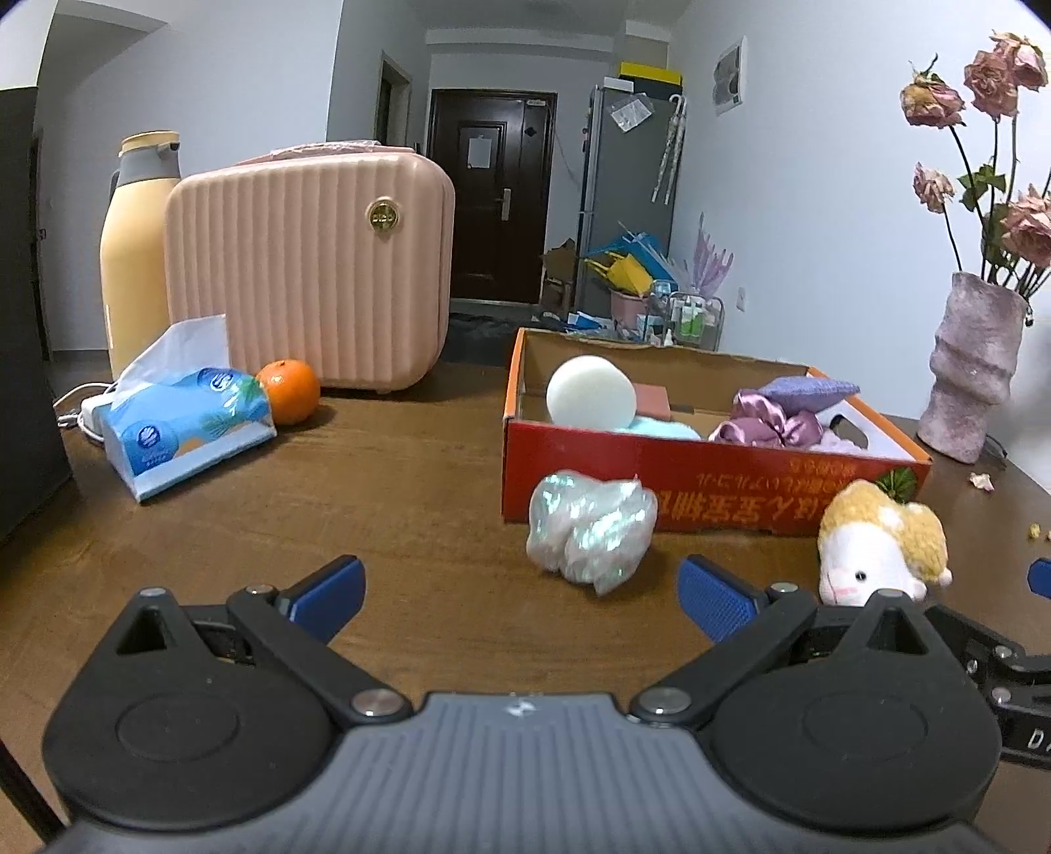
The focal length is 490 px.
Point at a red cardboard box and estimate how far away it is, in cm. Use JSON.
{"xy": [710, 483], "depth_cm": 29.0}
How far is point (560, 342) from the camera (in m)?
0.485
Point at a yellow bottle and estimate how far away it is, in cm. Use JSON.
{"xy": [134, 242], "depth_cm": 39.3}
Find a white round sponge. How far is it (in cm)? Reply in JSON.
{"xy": [589, 393], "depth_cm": 33.4}
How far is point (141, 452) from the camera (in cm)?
26.5
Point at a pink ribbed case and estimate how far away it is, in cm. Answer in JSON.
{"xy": [308, 262], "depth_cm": 40.4}
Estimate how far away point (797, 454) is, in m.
0.278
